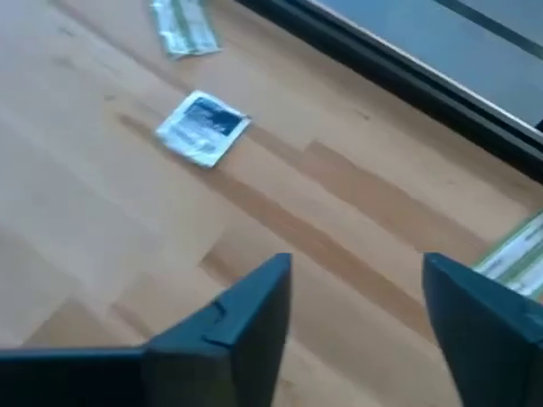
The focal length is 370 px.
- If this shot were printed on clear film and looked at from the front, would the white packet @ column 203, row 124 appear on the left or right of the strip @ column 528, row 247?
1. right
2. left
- 2.
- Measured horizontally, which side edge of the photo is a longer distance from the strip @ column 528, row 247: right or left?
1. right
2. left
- 2.
